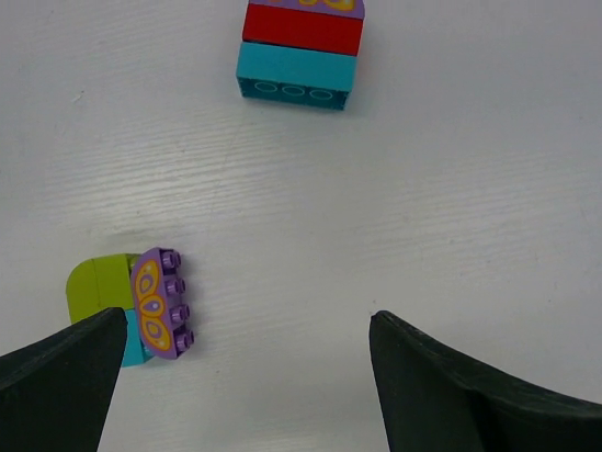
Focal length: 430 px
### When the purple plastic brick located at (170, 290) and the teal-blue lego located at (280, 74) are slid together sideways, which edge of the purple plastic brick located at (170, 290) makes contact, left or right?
Right.

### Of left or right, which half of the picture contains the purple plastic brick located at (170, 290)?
Left.

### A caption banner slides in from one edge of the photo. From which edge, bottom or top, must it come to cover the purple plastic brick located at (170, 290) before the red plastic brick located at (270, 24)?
Bottom.

